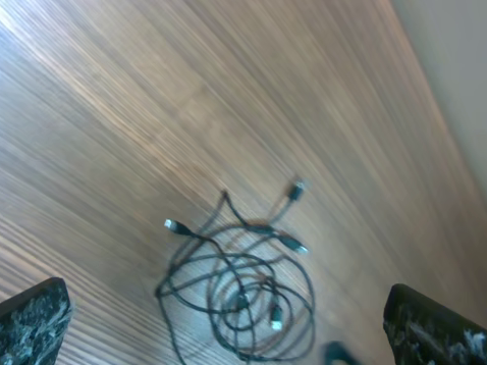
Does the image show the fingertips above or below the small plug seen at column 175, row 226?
Below.

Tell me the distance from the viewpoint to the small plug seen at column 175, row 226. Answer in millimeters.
About 363 mm.

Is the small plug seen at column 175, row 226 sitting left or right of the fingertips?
Left.

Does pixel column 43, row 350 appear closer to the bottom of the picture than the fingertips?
Yes.

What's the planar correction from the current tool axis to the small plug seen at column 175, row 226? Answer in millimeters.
Left 62 mm; down 131 mm.

